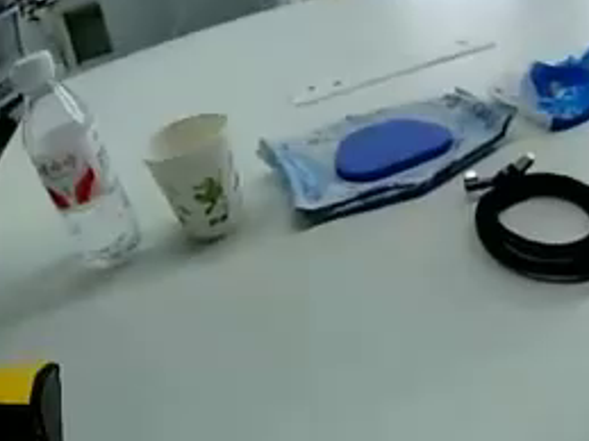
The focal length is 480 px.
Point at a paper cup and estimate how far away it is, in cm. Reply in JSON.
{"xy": [198, 176], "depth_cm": 33.6}
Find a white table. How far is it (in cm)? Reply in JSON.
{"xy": [296, 344], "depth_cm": 26.8}
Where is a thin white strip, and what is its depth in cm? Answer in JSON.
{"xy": [392, 69], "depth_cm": 60.5}
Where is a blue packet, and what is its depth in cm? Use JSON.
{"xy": [574, 82], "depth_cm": 45.0}
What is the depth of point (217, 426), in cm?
22.6
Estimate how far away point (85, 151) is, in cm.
32.2
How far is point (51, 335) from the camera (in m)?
0.302
